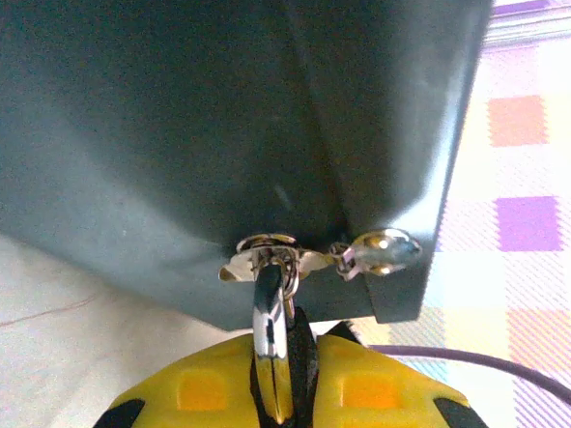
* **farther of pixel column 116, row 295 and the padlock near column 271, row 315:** pixel column 116, row 295
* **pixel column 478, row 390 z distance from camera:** 22 inches
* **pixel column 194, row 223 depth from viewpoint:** 3 inches
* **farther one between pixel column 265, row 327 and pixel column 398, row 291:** pixel column 398, row 291
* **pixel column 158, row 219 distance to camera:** 3 inches
